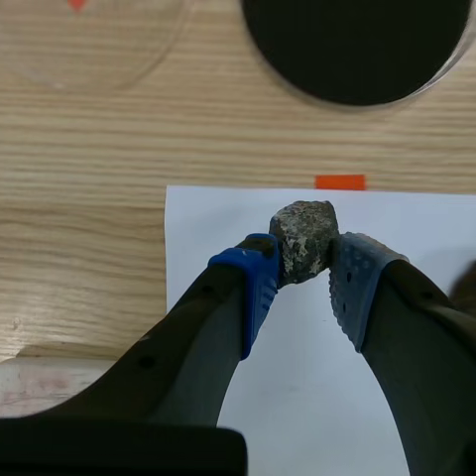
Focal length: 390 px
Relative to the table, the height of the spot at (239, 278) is 5.2 centimetres.
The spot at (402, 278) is 5.4 centimetres above the table.
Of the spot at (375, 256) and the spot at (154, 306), the spot at (154, 306) is lower.
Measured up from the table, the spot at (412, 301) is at 6.4 centimetres.
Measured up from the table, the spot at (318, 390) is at 0.0 centimetres.
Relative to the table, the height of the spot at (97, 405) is 10.0 centimetres.
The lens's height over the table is 15.9 centimetres.
